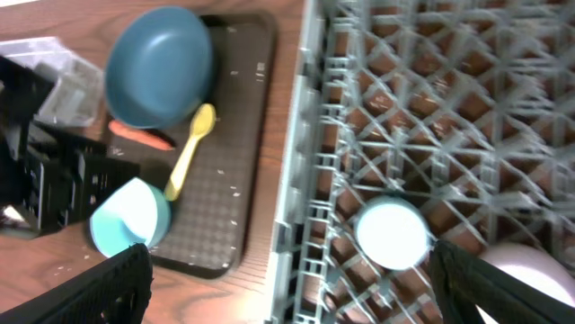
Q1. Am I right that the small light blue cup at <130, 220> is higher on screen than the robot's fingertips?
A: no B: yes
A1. B

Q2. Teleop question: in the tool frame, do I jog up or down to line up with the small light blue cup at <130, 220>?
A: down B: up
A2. A

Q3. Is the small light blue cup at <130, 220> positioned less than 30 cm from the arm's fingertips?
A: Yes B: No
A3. B

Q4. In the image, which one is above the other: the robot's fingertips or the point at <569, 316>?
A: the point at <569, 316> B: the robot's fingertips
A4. B

